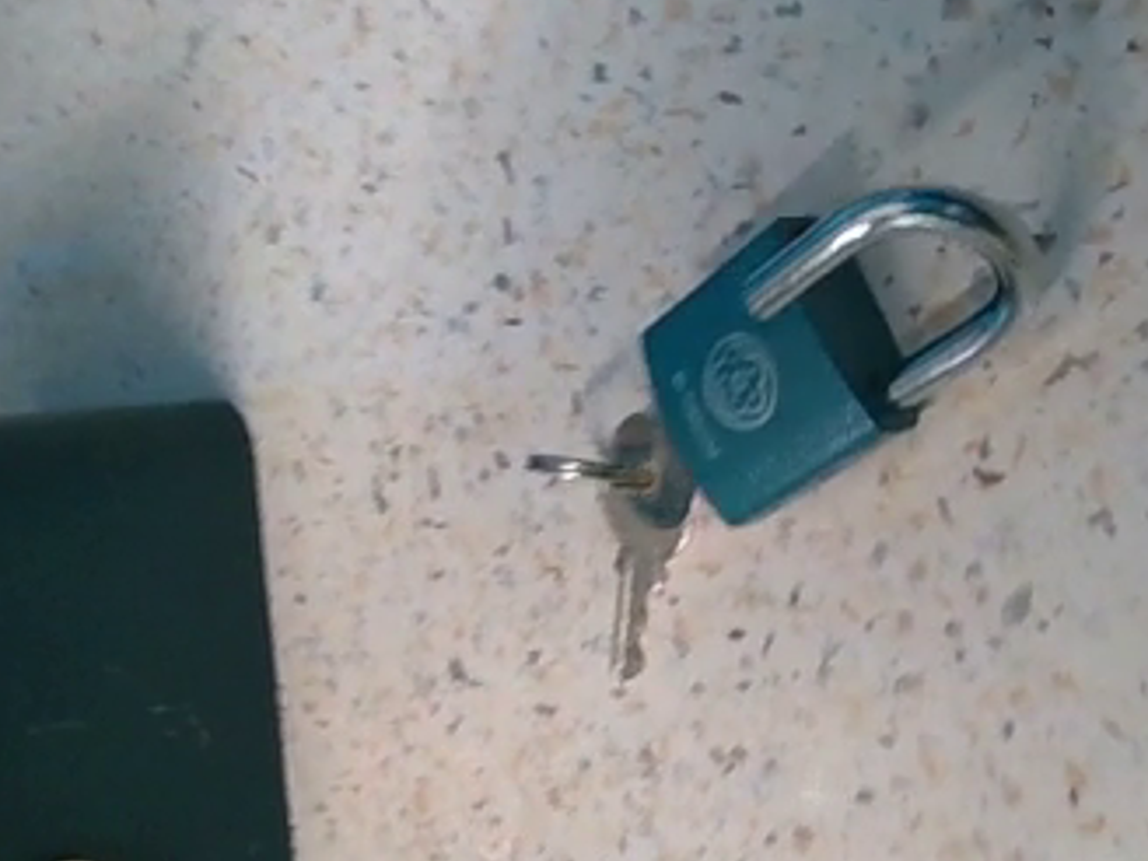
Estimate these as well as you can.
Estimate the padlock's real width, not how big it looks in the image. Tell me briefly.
2.5 cm, roughly.
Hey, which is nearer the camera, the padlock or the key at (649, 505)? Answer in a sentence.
The closer one is the padlock.
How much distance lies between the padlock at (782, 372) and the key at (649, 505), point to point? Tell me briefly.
About 3.5 cm, straight-line.
